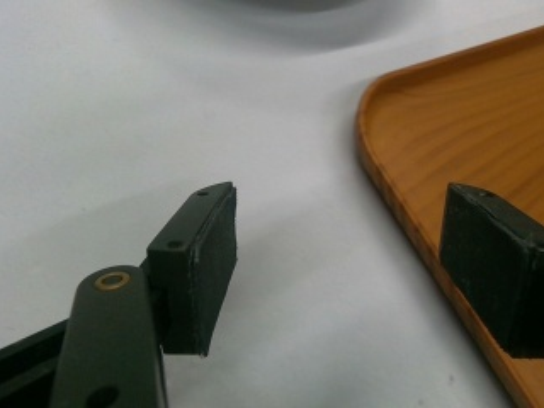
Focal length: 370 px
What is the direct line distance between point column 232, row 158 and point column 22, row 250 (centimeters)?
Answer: 7 cm
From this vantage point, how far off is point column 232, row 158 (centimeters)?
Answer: 15 cm
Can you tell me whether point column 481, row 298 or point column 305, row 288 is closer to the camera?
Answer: point column 481, row 298
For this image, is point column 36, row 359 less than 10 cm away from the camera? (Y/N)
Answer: Y
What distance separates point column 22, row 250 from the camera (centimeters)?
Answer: 12 cm
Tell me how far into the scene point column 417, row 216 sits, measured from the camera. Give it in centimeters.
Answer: 13 cm
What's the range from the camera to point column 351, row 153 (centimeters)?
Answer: 15 cm
